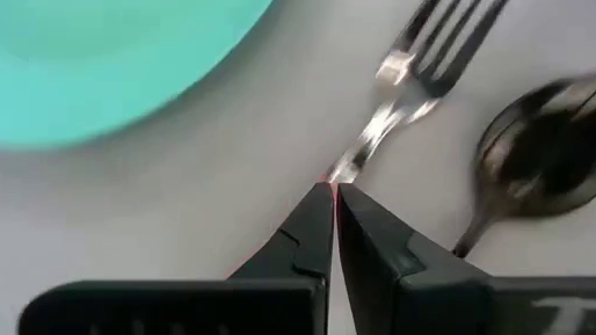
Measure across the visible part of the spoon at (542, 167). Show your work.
Physical span ≈ 3.7 cm
Opposite edges: (515, 102), (562, 214)
Span in the image = √((562 - 515)² + (214 - 102)²) = 121 px
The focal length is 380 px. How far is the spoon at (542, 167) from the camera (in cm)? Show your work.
Distance from the camera = focal length · physical span / span in the image = 380 · 3.7 / 121 = 11.6 cm
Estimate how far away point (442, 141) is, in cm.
12.6
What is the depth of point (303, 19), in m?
0.143
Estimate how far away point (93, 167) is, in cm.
15.8
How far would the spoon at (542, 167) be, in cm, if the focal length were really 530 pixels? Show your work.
Distance from the camera = focal length · physical span / span in the image = 530 · 3.7 / 121 = 16.2 cm
